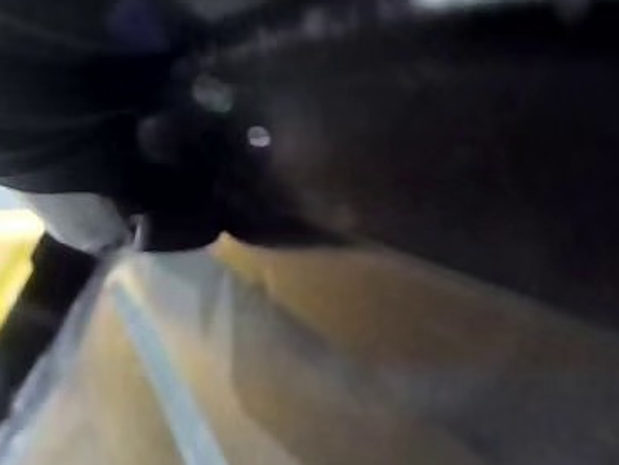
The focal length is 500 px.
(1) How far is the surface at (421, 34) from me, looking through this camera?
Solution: 8.4cm
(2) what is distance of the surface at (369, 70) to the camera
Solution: 8.4cm
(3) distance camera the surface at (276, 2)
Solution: 7.8cm
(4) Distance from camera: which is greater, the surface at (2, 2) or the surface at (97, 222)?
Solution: The surface at (97, 222)
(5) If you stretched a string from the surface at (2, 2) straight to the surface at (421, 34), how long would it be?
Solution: 5.8cm
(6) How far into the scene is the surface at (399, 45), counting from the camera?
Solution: 8.3cm
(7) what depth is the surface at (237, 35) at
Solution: 7.6cm
